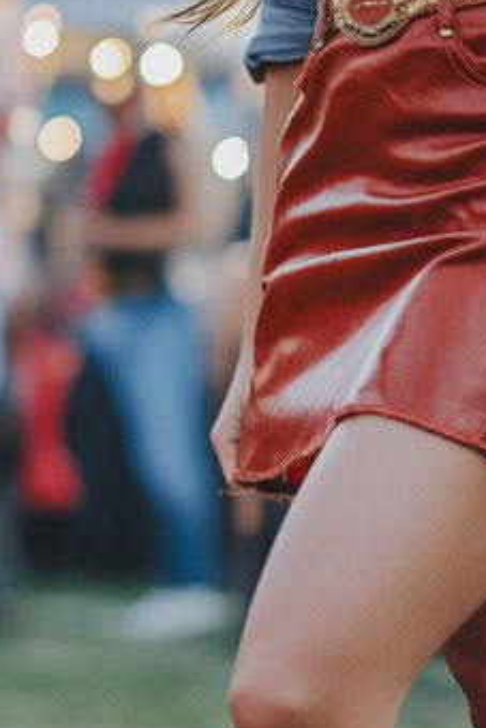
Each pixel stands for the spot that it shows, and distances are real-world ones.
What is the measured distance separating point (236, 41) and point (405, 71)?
17.5 feet

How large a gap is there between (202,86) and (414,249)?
678 cm

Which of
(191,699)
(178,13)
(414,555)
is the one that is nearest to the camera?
(414,555)

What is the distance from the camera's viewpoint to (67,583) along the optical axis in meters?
7.66

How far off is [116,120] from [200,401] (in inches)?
40.8

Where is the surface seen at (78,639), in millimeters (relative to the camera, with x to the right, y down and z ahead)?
(-550, 917, 6078)

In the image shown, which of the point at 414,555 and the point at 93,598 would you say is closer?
the point at 414,555

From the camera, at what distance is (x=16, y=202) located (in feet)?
10.7

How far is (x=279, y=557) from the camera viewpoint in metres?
1.26

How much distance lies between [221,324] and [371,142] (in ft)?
14.4

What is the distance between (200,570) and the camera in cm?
656

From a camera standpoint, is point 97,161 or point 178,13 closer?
point 178,13

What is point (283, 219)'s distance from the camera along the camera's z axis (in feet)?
4.62

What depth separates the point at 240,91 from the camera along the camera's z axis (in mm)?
6018

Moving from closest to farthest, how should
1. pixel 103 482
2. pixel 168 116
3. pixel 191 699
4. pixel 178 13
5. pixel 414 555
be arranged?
pixel 414 555, pixel 178 13, pixel 191 699, pixel 168 116, pixel 103 482

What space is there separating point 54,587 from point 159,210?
6.52 feet

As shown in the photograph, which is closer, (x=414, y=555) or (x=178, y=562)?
(x=414, y=555)

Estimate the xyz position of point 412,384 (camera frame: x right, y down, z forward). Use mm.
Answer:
(115, 14, 1239)

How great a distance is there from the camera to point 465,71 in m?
1.29

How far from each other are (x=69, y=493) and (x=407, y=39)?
6239mm

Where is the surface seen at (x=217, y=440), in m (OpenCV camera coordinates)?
(-0.02, 0.07, 1.65)

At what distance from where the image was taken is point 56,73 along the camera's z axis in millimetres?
8146

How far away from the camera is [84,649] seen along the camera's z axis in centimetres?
583
